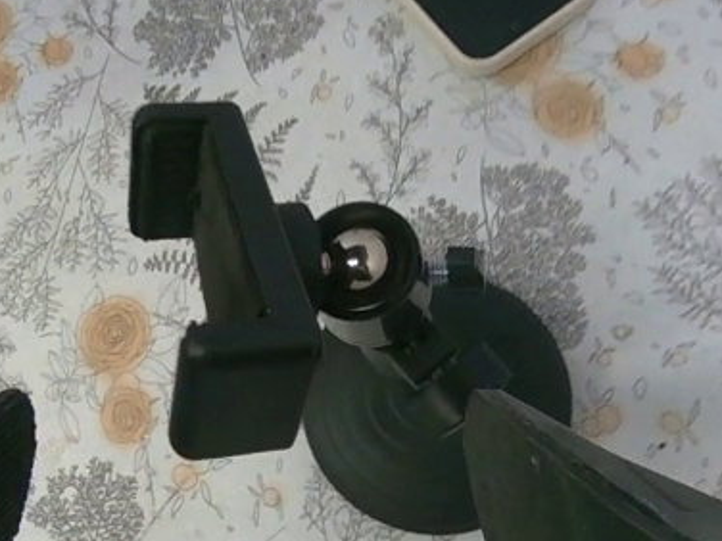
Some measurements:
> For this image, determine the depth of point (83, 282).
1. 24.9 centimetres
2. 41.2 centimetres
2.
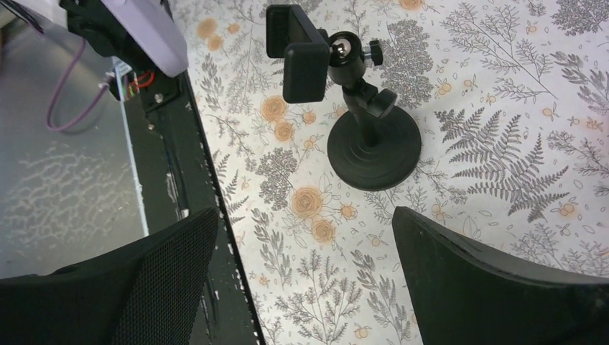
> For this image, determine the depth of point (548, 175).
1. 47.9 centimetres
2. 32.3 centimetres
2.
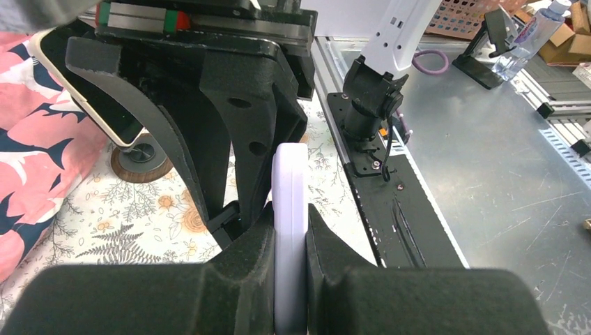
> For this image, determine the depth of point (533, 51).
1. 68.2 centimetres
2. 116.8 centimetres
1.
